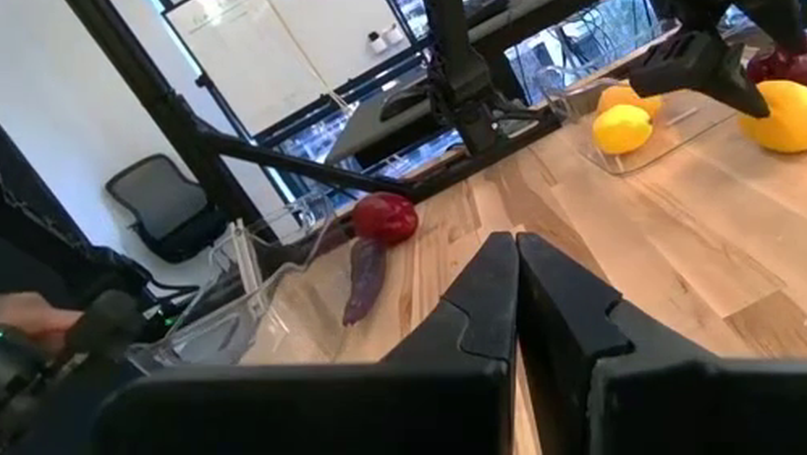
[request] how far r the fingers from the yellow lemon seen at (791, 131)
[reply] 387 mm.
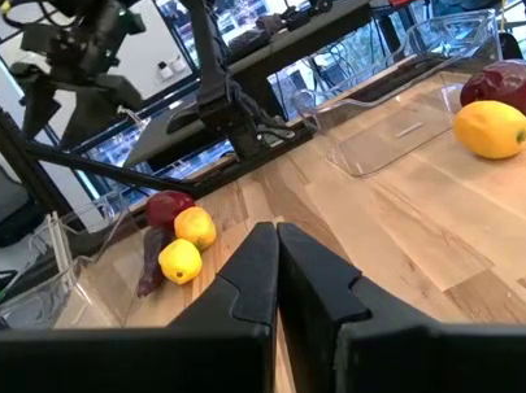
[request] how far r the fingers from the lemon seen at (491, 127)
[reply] 387 mm.
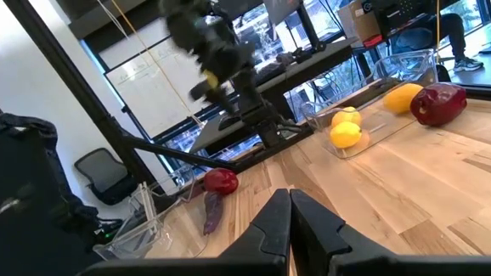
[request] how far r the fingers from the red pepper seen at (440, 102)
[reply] 446 mm.
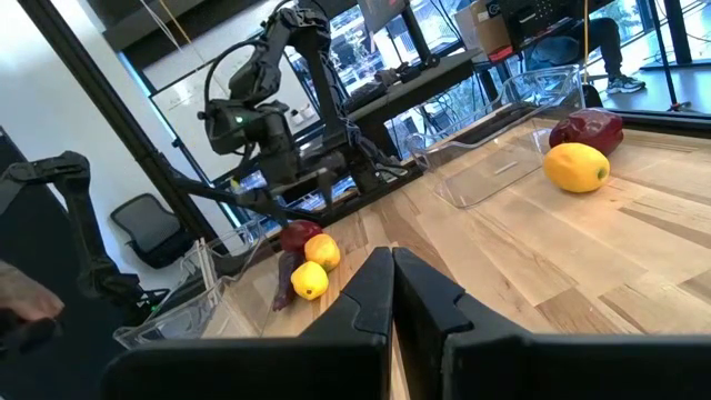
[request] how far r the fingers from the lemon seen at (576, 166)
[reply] 387 mm.
